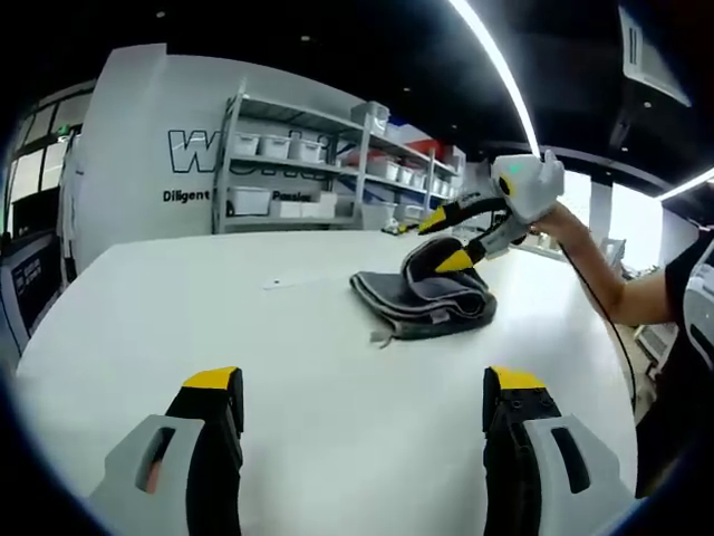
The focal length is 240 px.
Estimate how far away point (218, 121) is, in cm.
183.3
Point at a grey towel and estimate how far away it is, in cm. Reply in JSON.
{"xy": [425, 304], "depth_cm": 29.9}
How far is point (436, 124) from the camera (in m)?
4.177
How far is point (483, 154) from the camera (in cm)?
518.0
